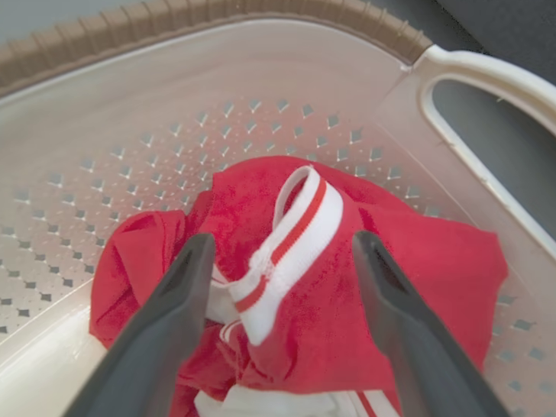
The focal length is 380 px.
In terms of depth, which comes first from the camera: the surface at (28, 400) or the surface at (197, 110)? The surface at (197, 110)
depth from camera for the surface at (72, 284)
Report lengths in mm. Roughly 205 millimeters
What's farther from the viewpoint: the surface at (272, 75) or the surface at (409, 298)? The surface at (272, 75)
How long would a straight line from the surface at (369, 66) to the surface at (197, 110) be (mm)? Roughly 74 millimeters
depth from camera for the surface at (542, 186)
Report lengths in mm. Roughly 333 millimeters
